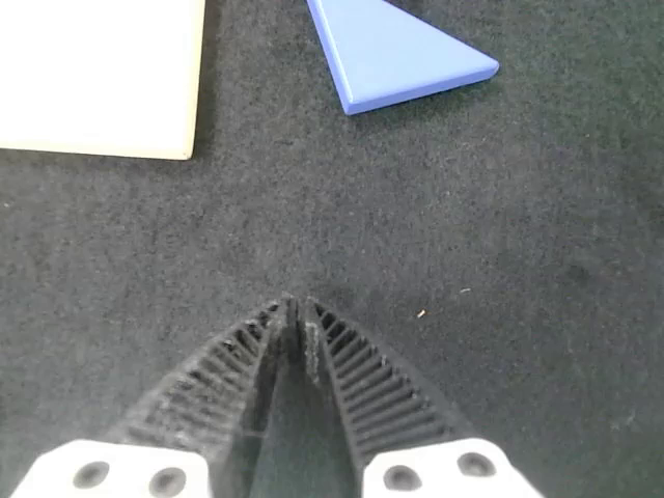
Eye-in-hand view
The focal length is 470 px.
**Tell me the distance from the camera to the purple-blue triangle @ (394, 49).**
About 5.6 in from the camera.

**Tell me the distance from the camera to pixel (578, 478).**
About 5.5 in from the camera.

**Tell me the distance from the camera to pixel (188, 223).**
About 5.7 in from the camera.

**Tell me the distance from the camera to pixel (129, 268).**
About 5.7 in from the camera.

**Tell me the distance from the camera to pixel (631, 332).**
About 5.7 in from the camera.

